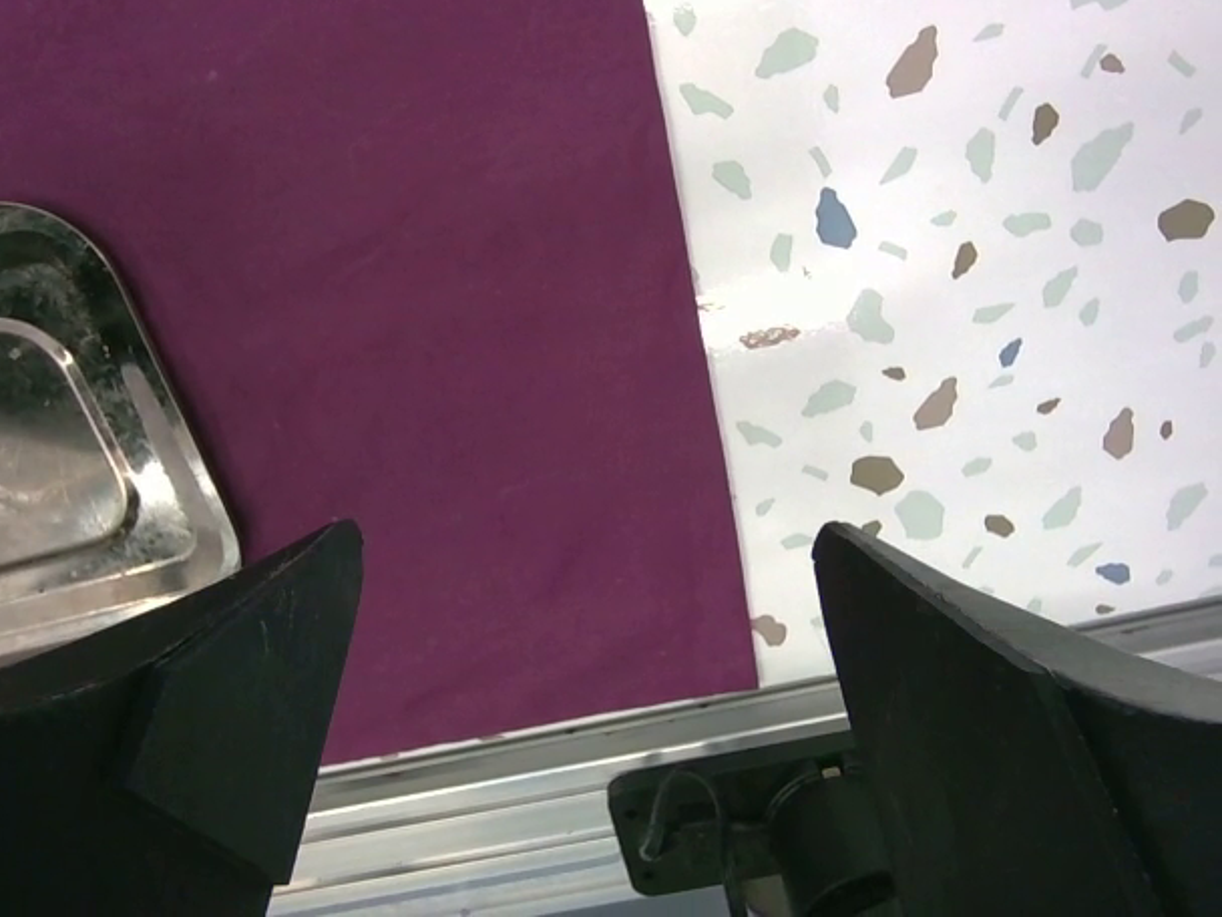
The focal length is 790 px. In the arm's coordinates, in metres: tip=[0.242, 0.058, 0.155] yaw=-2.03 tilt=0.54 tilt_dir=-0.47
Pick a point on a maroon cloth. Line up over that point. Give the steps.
Maroon cloth: at (370, 177)
Spot straight below the gripper: (590, 365)
Offset right in the picture ≈ -0.072 m
Offset up in the picture ≈ 0.065 m
Picture right, in the arm's axes = (cos(yaw), sin(yaw)) = (cos(-2.03), sin(-2.03)) = (-0.443, -0.896)
Picture up, in the arm's axes = (-sin(yaw), cos(yaw)) = (0.896, -0.443)
Move = offset right × picture right + offset up × picture up = -0.072 × (-0.443, -0.896) + 0.065 × (0.896, -0.443) = (0.090, 0.036) m
Goal = tip + move = (0.242, 0.058) + (0.090, 0.036) = (0.332, 0.094) m
Length of the move = √(0.090² + 0.036²) = 0.097 m
Already lined up (within 0.02 m)? 0.097 ≥ 0.02, so no
